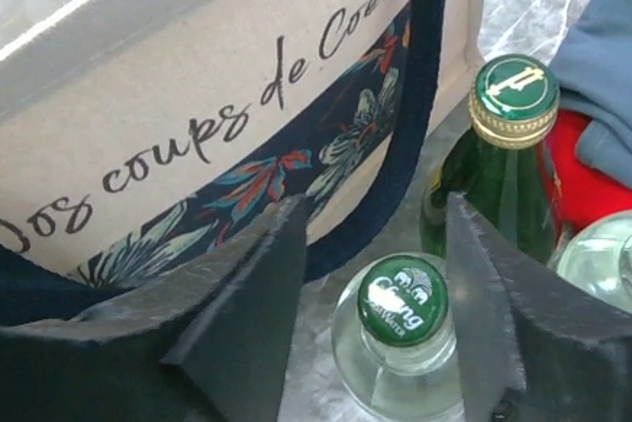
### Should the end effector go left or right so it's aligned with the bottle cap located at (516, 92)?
right

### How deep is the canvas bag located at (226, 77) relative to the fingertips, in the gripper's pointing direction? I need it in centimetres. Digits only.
4.1

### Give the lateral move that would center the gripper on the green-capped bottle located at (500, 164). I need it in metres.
0.042 to the right

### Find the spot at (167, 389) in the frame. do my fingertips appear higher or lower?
Higher.

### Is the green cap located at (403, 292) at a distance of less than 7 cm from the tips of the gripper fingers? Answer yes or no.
Yes.

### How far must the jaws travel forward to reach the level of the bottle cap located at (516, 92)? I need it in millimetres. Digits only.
41

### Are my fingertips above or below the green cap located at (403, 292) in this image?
Above.

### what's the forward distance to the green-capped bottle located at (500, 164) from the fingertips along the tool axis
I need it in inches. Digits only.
1.5

